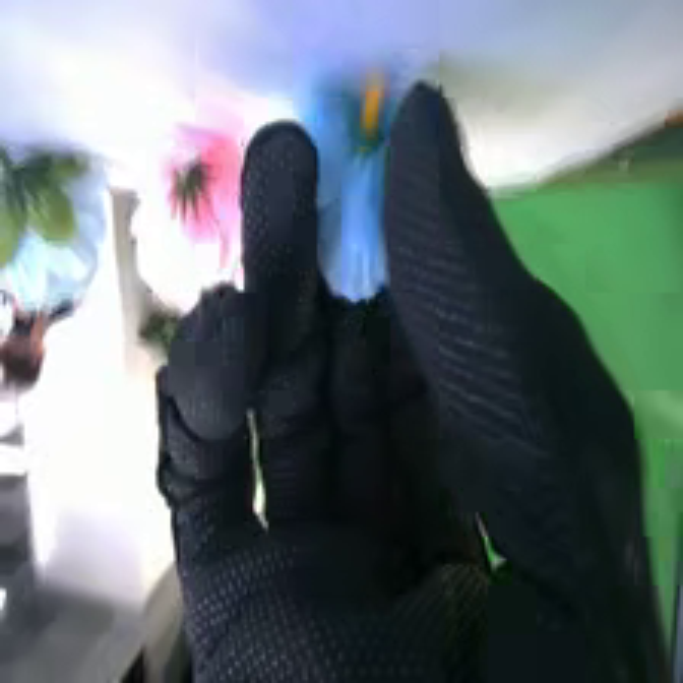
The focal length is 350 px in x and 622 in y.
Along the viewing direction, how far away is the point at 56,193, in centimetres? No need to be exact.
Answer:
14
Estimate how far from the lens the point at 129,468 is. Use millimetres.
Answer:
2871
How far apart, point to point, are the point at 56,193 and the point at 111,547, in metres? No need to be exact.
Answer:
3.60
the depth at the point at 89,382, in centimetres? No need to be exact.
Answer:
285
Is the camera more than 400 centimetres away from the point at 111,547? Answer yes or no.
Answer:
No
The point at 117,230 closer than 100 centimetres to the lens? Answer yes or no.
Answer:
No
